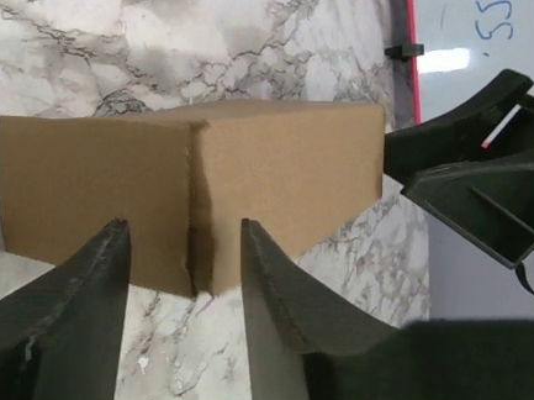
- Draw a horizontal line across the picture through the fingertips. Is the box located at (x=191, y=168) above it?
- Yes
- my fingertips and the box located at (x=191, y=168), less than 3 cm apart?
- Yes
